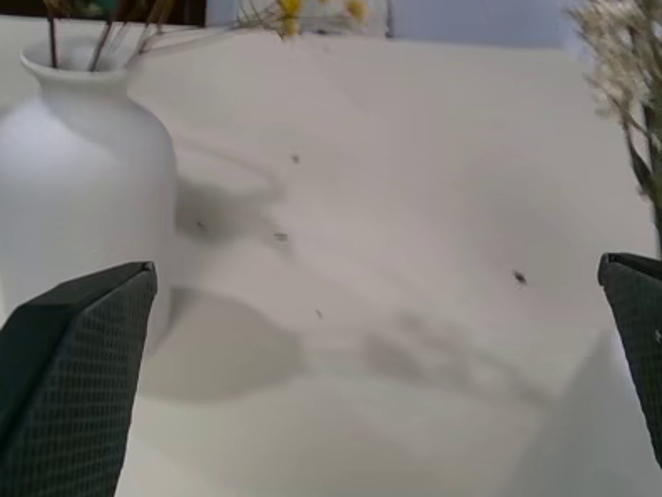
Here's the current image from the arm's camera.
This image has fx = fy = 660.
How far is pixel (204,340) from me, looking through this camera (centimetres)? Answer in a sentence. It's about 33.2 cm away.
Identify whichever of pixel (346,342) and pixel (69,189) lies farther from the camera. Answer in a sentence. Pixel (346,342), it's more distant.
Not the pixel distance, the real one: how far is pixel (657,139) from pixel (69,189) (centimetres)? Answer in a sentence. That's roughly 20.8 cm.
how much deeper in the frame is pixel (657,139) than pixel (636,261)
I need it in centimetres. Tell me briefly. 6.2 cm farther.
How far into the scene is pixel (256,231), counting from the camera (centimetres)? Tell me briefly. 41.4 cm from the camera.
